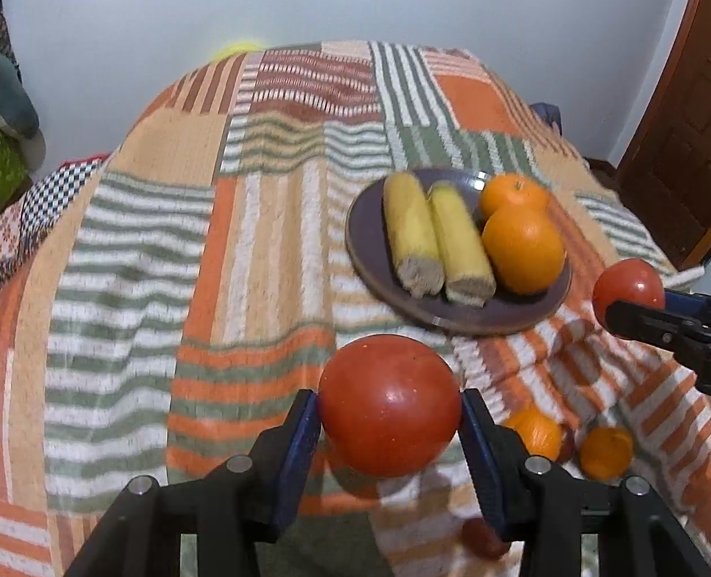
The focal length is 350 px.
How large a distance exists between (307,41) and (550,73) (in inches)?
43.99

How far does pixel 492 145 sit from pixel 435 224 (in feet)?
0.768

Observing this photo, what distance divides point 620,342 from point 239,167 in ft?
1.302

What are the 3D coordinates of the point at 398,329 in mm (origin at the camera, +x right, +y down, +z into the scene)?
(28, 27, 228)

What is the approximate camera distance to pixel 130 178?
27.8cm

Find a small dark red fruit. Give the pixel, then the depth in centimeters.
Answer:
(484, 539), 12.5 centimeters

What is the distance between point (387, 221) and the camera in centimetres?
26.8

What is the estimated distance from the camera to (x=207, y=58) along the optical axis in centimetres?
95.4

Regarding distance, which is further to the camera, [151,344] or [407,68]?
[407,68]

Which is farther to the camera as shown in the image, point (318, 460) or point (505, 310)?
point (505, 310)

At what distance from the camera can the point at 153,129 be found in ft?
1.051

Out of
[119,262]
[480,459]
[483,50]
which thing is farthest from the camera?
[483,50]

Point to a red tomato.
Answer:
(390,404)

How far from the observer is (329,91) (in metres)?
0.424

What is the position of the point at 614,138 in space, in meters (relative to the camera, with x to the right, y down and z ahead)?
(1.587, -0.987, 1.608)

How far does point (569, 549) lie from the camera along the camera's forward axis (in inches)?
1.63

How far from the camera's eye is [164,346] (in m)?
0.204

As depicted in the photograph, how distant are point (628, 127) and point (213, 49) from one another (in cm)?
223.6

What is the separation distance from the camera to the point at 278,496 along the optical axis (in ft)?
0.224

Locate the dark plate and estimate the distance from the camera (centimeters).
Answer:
(373, 261), 25.6 centimeters
